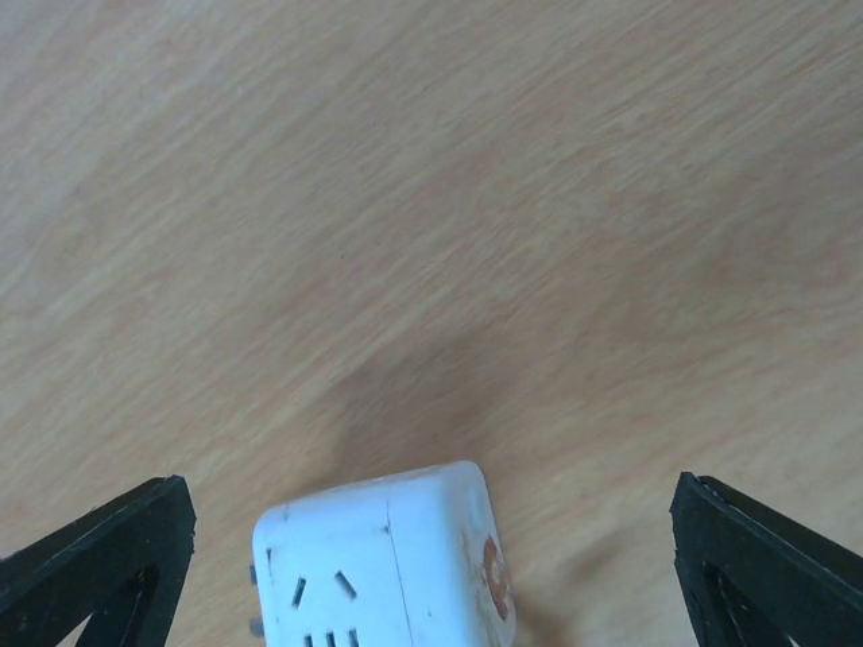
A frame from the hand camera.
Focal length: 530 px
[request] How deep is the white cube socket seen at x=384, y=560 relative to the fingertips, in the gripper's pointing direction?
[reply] 0.8 inches
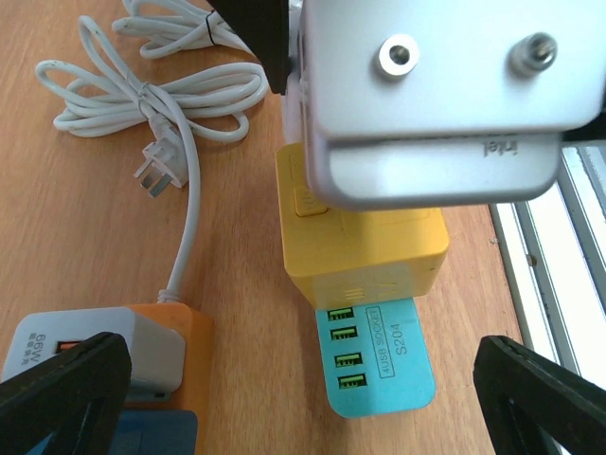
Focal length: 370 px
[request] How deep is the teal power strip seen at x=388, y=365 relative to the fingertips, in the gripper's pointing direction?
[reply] 2.1 inches
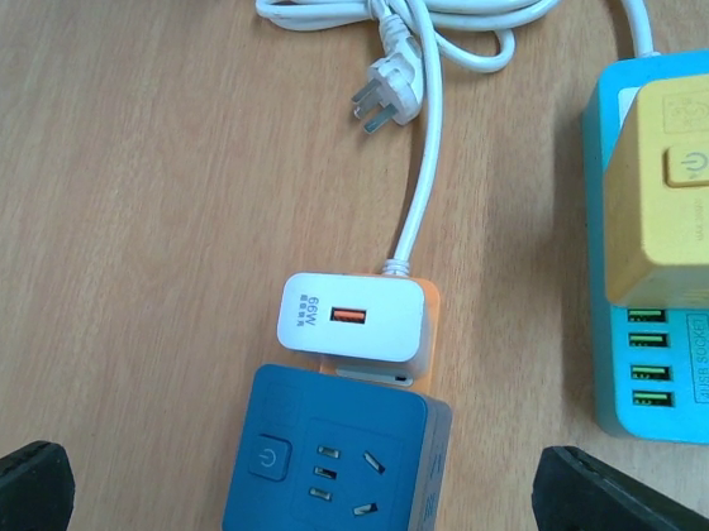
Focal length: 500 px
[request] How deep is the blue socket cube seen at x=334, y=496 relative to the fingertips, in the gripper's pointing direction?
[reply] 1.4 inches
